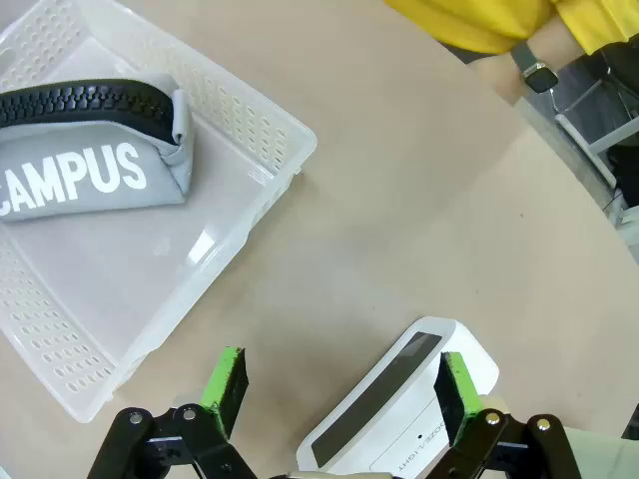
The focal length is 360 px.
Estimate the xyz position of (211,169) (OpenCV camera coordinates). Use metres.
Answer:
(-0.082, -0.060, 0.259)

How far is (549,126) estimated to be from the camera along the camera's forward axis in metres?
1.25

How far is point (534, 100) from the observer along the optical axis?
125.8 cm

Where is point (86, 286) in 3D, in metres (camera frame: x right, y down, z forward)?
(-0.178, 0.029, 0.233)

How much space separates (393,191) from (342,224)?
0.05 metres

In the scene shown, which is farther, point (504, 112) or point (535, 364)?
point (504, 112)

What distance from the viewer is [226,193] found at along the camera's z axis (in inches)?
10.13

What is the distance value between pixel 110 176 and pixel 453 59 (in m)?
0.32

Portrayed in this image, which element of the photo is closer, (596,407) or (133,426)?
(133,426)

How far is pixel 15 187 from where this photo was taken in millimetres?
195

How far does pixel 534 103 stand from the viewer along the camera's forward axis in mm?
1254

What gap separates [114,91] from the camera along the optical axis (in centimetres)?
16.3

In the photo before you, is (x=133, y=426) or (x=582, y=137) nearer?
(x=133, y=426)

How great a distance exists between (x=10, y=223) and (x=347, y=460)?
1.037 ft

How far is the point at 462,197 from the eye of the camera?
28.1cm

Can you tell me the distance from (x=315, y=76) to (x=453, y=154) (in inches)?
5.32

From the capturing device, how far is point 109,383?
0.16m
